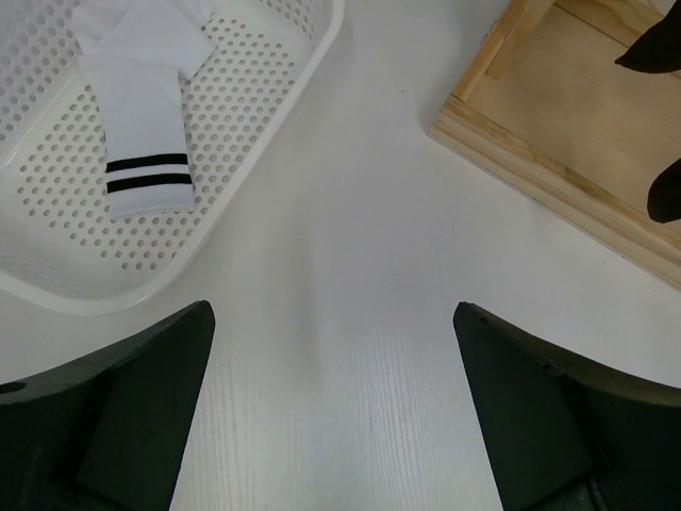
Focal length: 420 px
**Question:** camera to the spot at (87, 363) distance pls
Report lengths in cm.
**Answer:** It's roughly 8.9 cm from the lens.

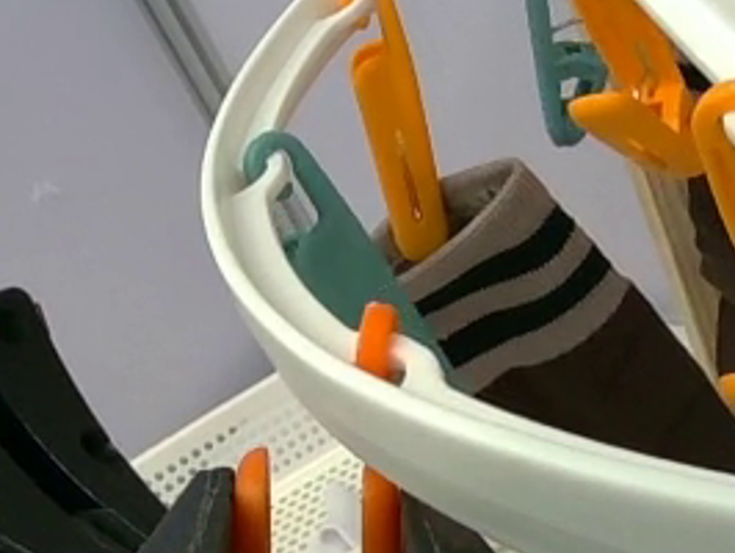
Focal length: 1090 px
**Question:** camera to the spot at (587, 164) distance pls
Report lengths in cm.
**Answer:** It's roughly 80.7 cm from the lens.

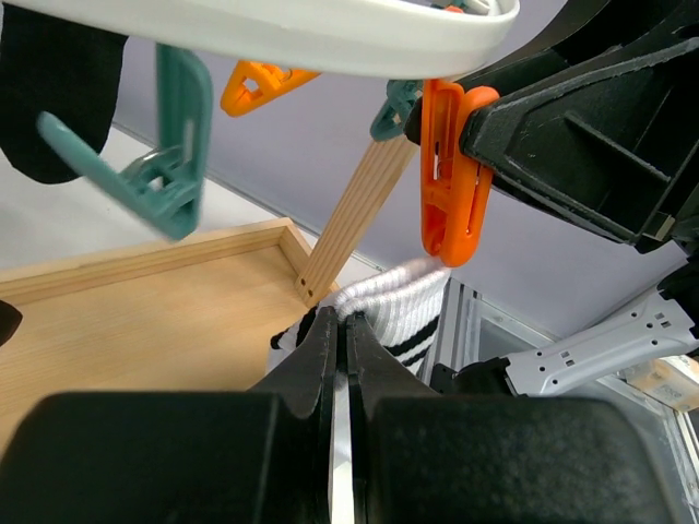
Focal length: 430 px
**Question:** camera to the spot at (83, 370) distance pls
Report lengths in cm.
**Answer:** It's roughly 44.5 cm from the lens.

